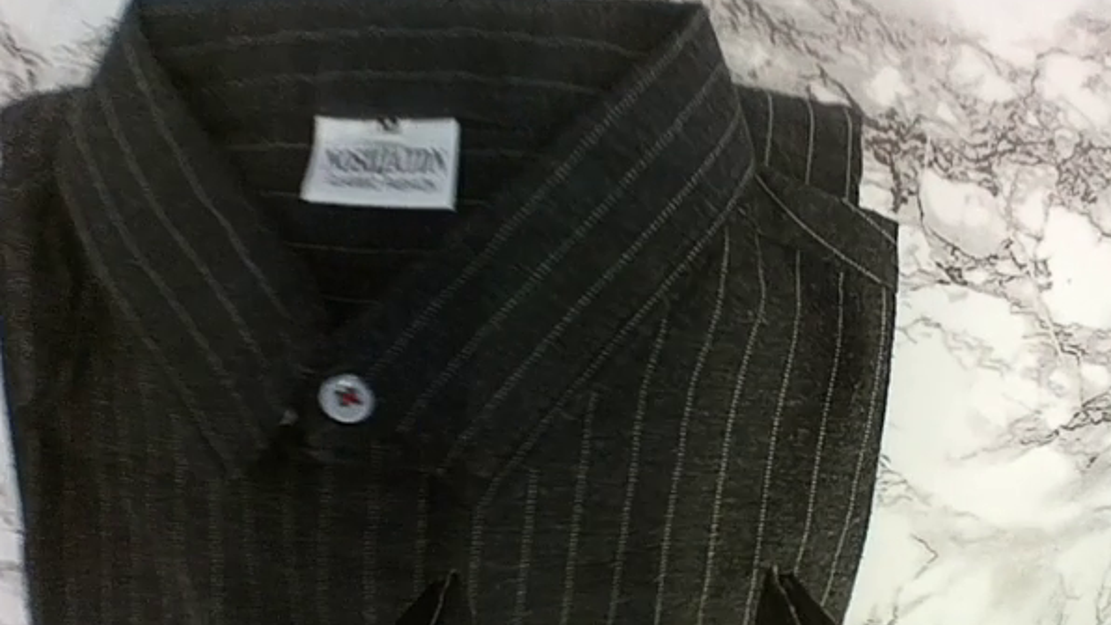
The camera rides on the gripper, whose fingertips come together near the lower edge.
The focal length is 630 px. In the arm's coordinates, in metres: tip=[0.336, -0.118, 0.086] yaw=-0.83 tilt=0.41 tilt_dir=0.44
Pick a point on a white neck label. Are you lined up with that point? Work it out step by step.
White neck label: at (375, 163)
Where the gripper would land: (589, 502)
Error right in the picture ≈ -0.047 m
Error up in the picture ≈ 0.079 m
Picture right, in the arm's axes = (cos(yaw), sin(yaw)) = (cos(-0.83), sin(-0.83)) = (0.675, -0.738)
Picture up, in the arm's axes = (-sin(yaw), cos(yaw)) = (0.738, 0.675)
Move = error right * picture right + error up * picture up = -0.047 * (0.675, -0.738) + 0.079 * (0.738, 0.675) = (0.027, 0.088) m
Goal = tip + move = (0.336, -0.118) + (0.027, 0.088) = (0.363, -0.030) m
Distance to move = sqrt(0.027^2 + 0.088^2) = 0.092 m
Lined up (within 0.02 m)? 0.092 >= 0.02, so no
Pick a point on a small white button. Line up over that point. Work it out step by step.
Small white button: at (345, 400)
Where the gripper would land: (589, 502)
Error right in the picture ≈ -0.052 m
Error up in the picture ≈ 0.029 m
Picture right, in the arm's axes = (cos(yaw), sin(yaw)) = (cos(-0.83), sin(-0.83)) = (0.675, -0.738)
Picture up, in the arm's axes = (-sin(yaw), cos(yaw)) = (0.738, 0.675)
Move = error right * picture right + error up * picture up = -0.052 * (0.675, -0.738) + 0.029 * (0.738, 0.675) = (-0.014, 0.058) m
Goal = tip + move = (0.336, -0.118) + (-0.014, 0.058) = (0.322, -0.060) m
Distance to move = sqrt((-0.014)^2 + 0.058^2) = 0.060 m
Lined up before moving (within 0.02 m)? 0.060 >= 0.02, so no
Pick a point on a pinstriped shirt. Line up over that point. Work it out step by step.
Pinstriped shirt: at (623, 359)
Where the gripper would land: (589, 502)
Error right in the picture ≈ 0.009 m
Error up in the picture ≈ 0.034 m
Picture right, in the arm's axes = (cos(yaw), sin(yaw)) = (cos(-0.83), sin(-0.83)) = (0.675, -0.738)
Picture up, in the arm's axes = (-sin(yaw), cos(yaw)) = (0.738, 0.675)
Move = error right * picture right + error up * picture up = 0.009 * (0.675, -0.738) + 0.034 * (0.738, 0.675) = (0.031, 0.016) m
Goal = tip + move = (0.336, -0.118) + (0.031, 0.016) = (0.367, -0.102) m
Distance to move = sqrt(0.031^2 + 0.016^2) = 0.035 m
Lined up before moving (within 0.02 m)? 0.035 >= 0.02, so no
